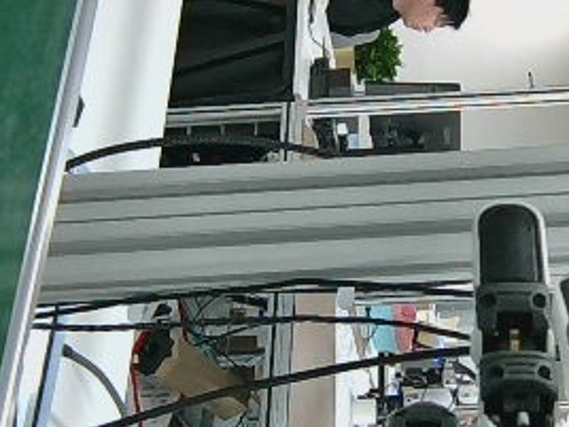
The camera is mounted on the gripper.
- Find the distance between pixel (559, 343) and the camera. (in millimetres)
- 221 mm
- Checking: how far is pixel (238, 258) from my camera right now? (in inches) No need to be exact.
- 18 in
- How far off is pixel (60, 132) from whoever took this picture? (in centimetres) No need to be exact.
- 38 cm
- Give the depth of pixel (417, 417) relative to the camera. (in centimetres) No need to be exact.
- 20 cm
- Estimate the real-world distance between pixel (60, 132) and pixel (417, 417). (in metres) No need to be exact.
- 0.22 m
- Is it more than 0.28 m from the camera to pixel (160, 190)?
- Yes
